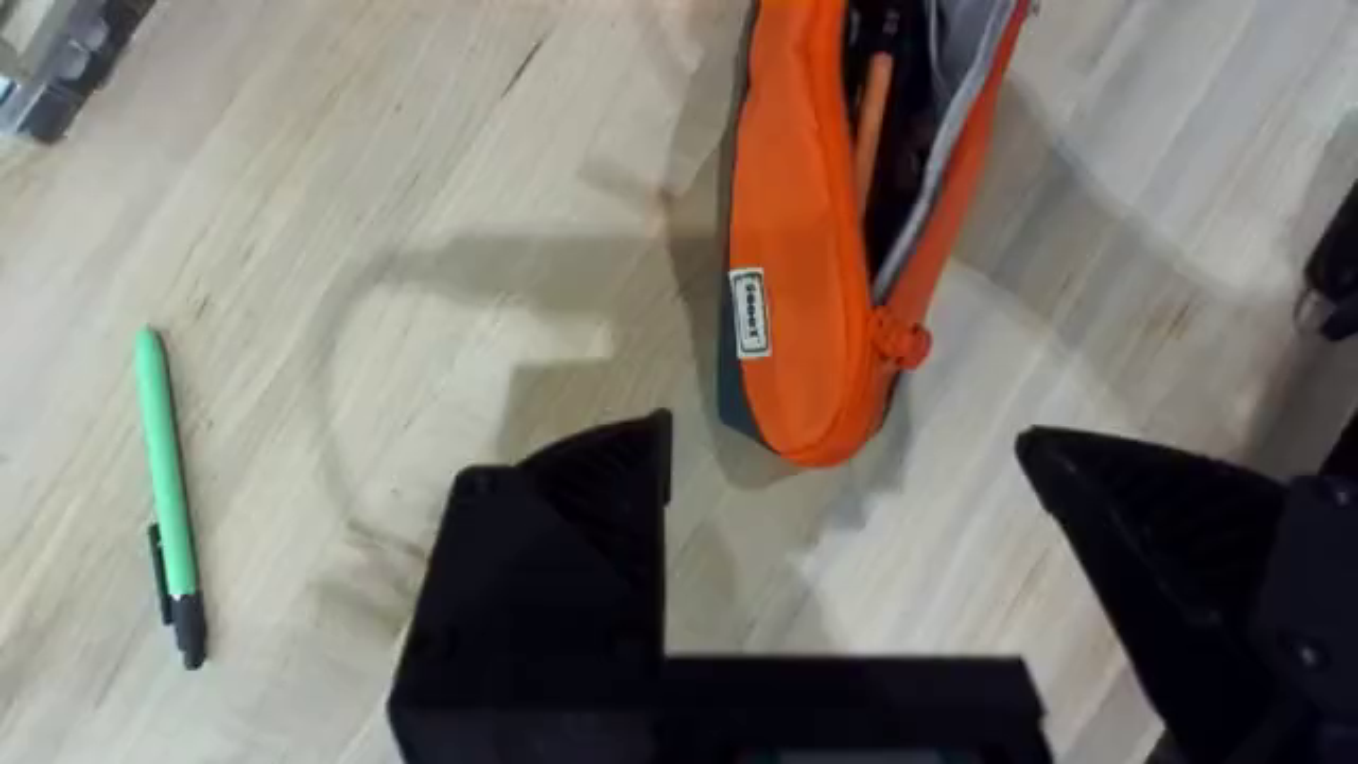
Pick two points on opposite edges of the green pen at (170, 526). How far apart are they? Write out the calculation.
Actual size ≈ 14.6 cm
Endpoints: (142, 328), (191, 670)
Size in the image = sqrt((191 - 142)^2 + (670 - 328)^2) = 345 px
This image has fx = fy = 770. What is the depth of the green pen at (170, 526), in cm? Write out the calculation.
Distance = focal length * actual size / size in the image = 770 * 14.6 / 345 = 32.6 cm
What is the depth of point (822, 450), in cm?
31.1
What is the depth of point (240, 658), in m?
0.34
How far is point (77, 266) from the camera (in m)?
0.33
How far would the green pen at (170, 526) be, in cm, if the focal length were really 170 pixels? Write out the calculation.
Distance = focal length * actual size / size in the image = 170 * 14.6 / 345 = 7.2 cm
